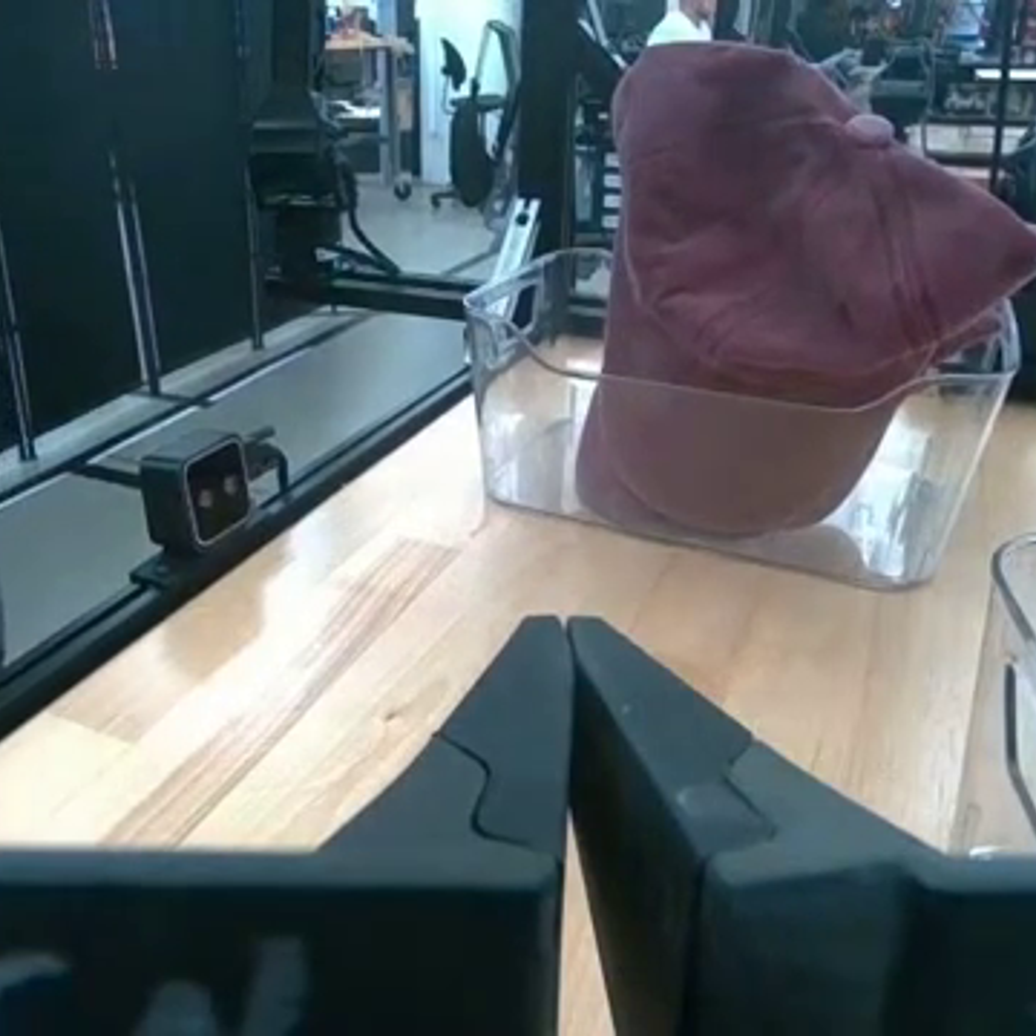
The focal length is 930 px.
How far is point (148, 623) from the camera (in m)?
0.412
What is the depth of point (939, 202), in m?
0.376
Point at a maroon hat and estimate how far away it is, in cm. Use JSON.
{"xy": [818, 271], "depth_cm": 39.4}
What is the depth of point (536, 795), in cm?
6.5
